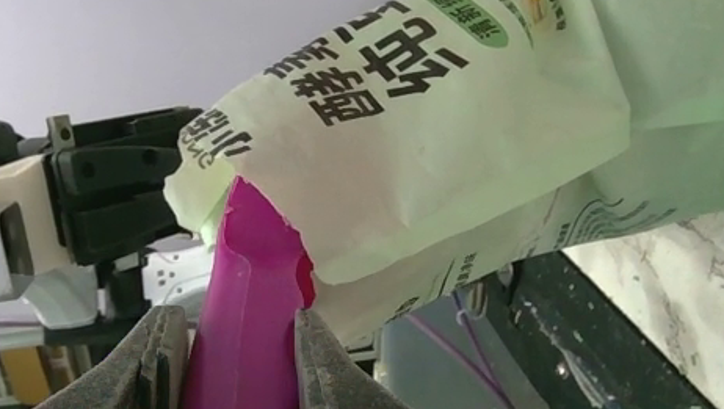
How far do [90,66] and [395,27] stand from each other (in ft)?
2.141

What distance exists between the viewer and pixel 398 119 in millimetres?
205

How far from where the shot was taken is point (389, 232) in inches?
7.55

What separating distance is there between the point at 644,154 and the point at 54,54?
2.298 feet

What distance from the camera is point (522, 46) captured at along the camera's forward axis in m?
0.228

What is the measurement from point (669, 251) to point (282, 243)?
294mm

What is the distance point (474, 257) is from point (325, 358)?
145 millimetres

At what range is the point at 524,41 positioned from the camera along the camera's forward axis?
0.229m

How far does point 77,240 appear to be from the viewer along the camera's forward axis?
0.331 metres

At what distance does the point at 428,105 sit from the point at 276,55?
65.2 centimetres

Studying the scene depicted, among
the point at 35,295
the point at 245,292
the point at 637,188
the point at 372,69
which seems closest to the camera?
the point at 245,292

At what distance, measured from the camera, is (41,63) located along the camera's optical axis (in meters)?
0.763

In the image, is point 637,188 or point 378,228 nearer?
point 378,228

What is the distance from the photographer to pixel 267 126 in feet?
0.624

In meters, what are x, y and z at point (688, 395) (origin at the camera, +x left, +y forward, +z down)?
(-0.175, 0.390, 0.104)

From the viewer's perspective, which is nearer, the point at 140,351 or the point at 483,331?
the point at 140,351

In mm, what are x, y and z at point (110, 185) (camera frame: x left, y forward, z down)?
(127, 330, -10)

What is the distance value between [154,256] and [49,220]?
344mm

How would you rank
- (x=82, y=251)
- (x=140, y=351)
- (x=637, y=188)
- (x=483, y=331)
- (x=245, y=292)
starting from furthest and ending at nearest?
1. (x=483, y=331)
2. (x=82, y=251)
3. (x=637, y=188)
4. (x=245, y=292)
5. (x=140, y=351)

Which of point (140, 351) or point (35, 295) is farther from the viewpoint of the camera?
point (35, 295)

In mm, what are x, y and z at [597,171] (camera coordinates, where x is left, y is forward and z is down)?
(-83, 258, -11)

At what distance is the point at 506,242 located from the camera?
253 mm

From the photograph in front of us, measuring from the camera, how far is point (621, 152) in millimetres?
232
